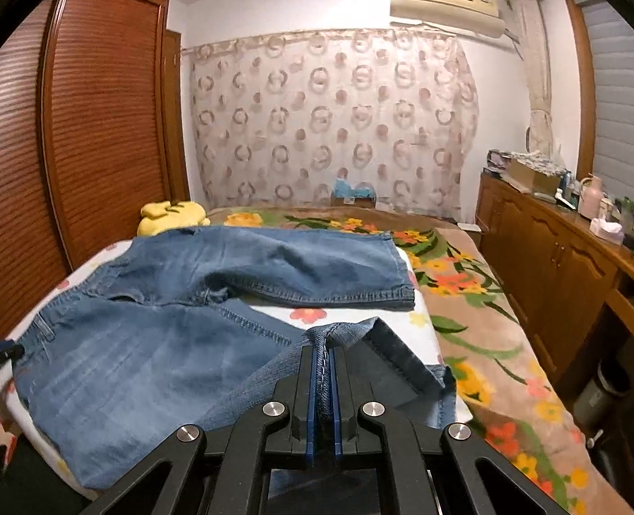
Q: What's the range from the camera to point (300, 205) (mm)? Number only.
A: 2332
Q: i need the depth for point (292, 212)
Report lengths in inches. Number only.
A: 61.0
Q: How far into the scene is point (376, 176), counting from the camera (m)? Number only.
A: 2.134
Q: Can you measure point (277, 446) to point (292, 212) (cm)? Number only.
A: 152.4
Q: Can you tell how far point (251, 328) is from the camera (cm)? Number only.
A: 27.9
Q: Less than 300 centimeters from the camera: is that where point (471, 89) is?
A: Yep.
